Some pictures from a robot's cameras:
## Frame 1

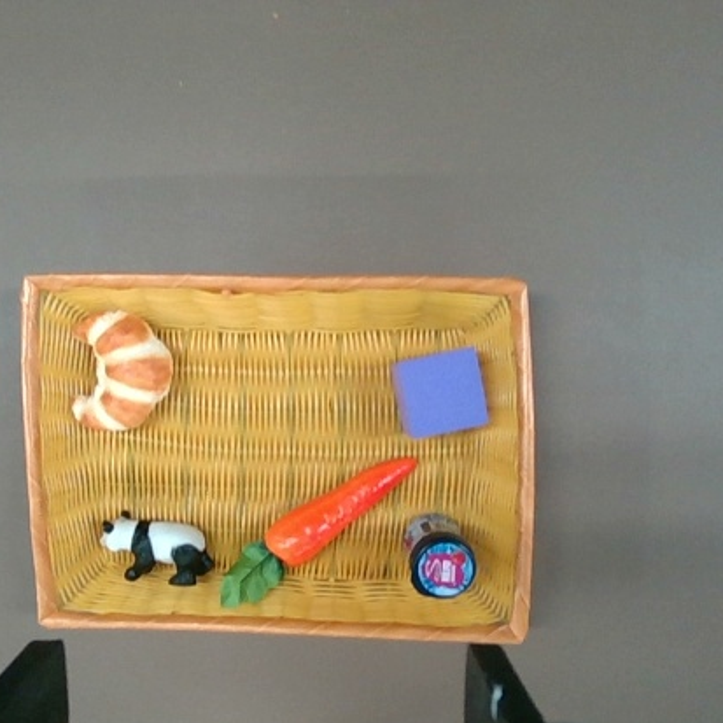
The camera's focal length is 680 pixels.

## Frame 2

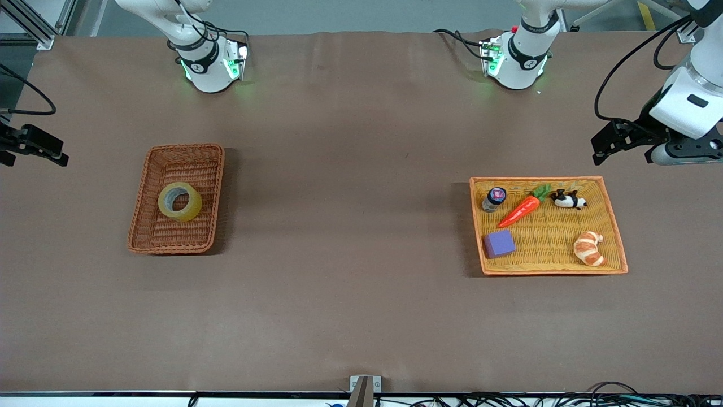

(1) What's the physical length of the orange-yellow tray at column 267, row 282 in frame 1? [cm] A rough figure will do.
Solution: 40
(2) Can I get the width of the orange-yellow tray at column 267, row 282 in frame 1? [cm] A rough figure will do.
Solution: 28
